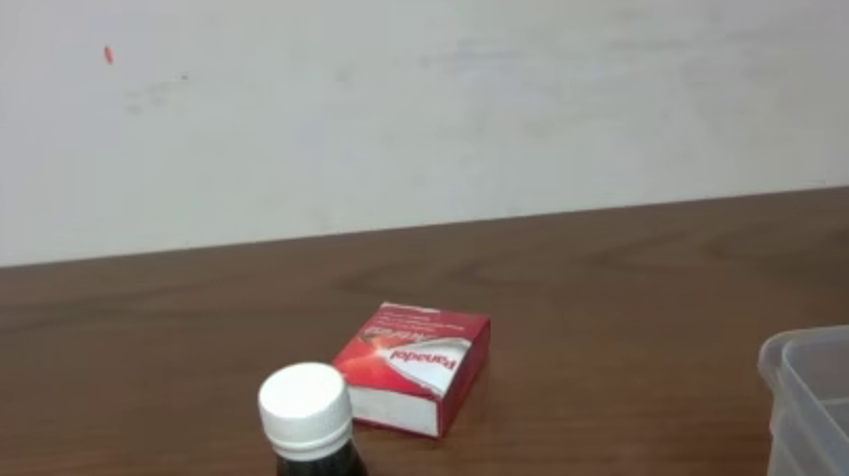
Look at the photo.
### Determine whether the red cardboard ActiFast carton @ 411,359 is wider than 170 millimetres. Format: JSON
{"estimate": false}

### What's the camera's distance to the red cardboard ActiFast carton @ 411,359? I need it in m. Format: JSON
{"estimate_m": 0.375}

